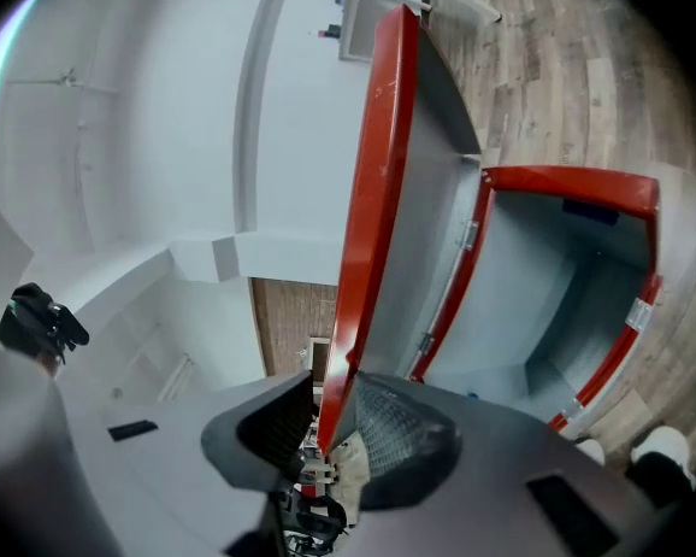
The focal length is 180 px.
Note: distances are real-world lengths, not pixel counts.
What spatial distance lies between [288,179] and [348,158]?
54.2 cm

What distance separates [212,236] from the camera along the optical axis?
4.408 feet

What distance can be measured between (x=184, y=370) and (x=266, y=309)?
6.443 ft

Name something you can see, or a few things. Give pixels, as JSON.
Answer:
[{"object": "box", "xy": [565, 285]}]

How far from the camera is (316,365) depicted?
253.8 cm

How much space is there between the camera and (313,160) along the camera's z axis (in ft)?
4.491

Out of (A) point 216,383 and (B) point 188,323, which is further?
(A) point 216,383

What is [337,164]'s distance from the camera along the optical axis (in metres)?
1.404

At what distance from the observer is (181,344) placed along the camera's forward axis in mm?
2081

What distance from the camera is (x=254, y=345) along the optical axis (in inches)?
85.32

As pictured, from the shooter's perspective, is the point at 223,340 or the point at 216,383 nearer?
the point at 223,340

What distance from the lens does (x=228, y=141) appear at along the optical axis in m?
1.079

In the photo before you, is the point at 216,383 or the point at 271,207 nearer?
the point at 271,207

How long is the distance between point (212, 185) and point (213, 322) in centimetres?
164.1

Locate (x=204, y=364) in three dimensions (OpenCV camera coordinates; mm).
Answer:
(-2360, 1427, 2322)

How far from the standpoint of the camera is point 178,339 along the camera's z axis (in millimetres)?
2031

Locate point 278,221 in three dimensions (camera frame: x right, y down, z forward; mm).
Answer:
(-635, -533, 1575)

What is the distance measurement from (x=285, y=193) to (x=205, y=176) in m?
0.729
